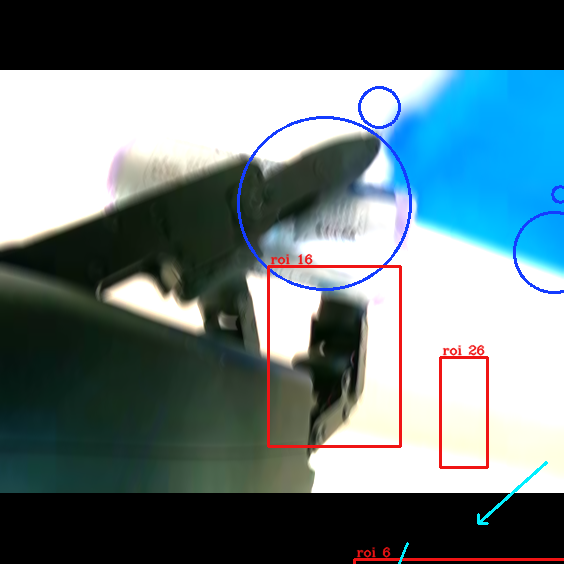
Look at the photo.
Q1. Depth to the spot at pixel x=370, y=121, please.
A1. 26 centimetres.

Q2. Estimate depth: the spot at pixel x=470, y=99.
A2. 24 centimetres.

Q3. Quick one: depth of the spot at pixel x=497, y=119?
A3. 25 centimetres.

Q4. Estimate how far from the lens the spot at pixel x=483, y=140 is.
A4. 26 centimetres.

